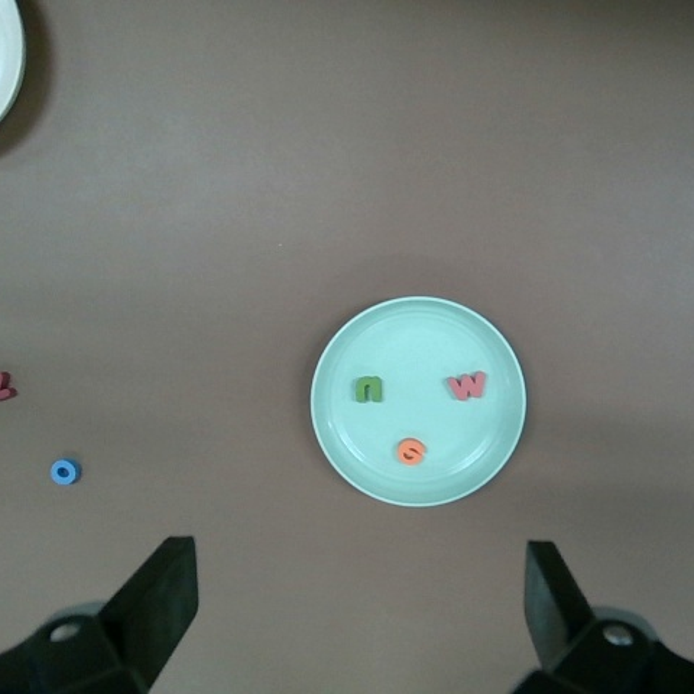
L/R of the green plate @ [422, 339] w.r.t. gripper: right
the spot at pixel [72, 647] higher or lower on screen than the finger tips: lower
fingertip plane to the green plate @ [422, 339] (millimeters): 367
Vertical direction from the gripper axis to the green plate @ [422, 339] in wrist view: up
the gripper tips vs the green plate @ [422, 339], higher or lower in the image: lower
